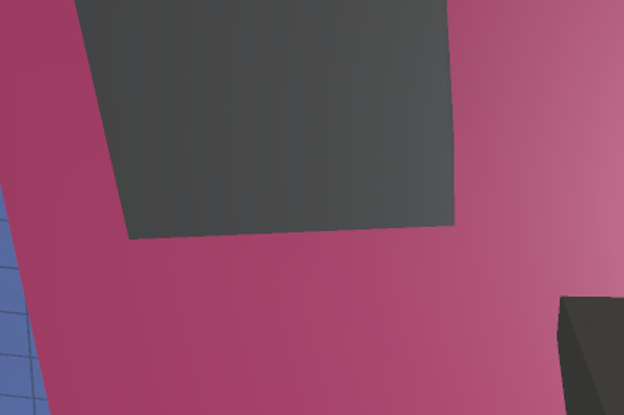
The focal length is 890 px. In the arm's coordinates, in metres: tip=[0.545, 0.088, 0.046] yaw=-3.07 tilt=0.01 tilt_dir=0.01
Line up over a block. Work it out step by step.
Block: at (274, 76)
Where the gripper would land: (270, 76)
Offset right in the image: about 0.001 m
Offset up in the image: about 0.000 m
Image right, in the arm's axes = (cos(yaw), sin(yaw)) = (cos(-3.07), sin(-3.07)) = (-0.997, -0.072)
Image up, in the arm's axes = (-sin(yaw), cos(yaw)) = (0.072, -0.997)
Move = offset right * image right + offset up * image up = 0.001 * (-0.997, -0.072) + 0.000 * (0.072, -0.997) = (-0.001, 0.000) m
Goal = tip + move = (0.545, 0.088) + (-0.001, 0.000) = (0.544, 0.088) m
Length of the move = sqrt((-0.001)^2 + 0.000^2) = 0.001 m
Already lined up (within 0.02 m)? 0.001 < 0.02, so yes
